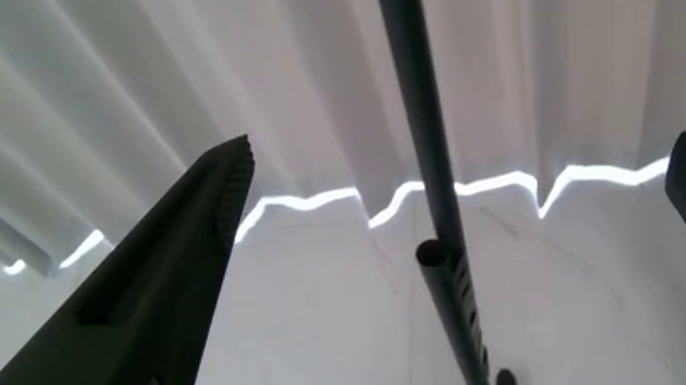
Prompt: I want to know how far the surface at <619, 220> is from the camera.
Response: 113.1 cm or so.

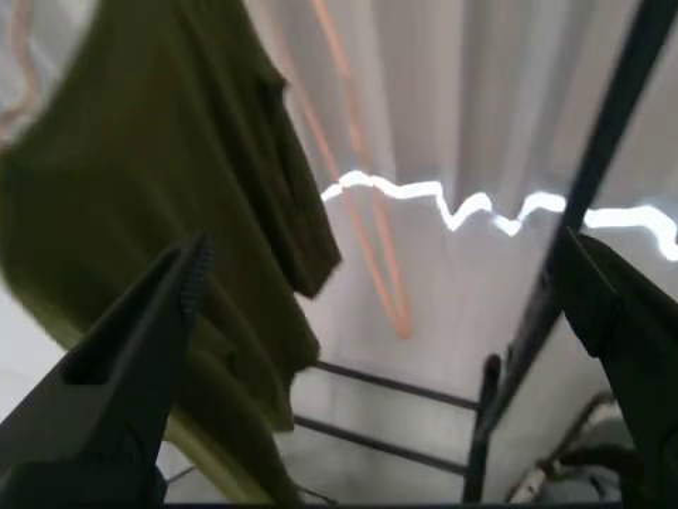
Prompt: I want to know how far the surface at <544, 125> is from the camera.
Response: 99.0 cm or so.

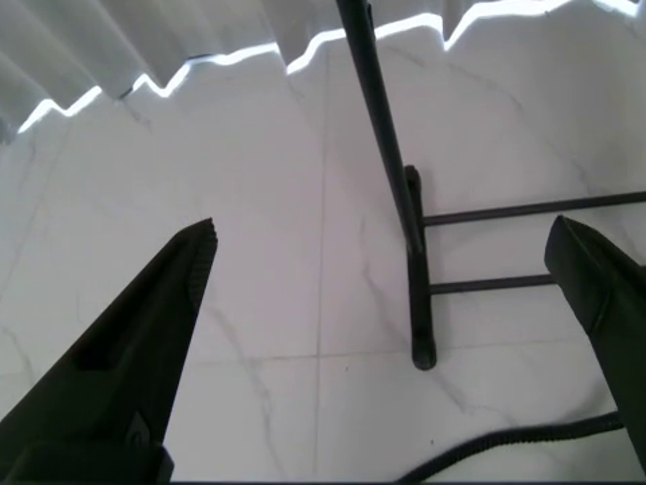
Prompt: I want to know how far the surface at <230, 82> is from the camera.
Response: 117.1 cm or so.

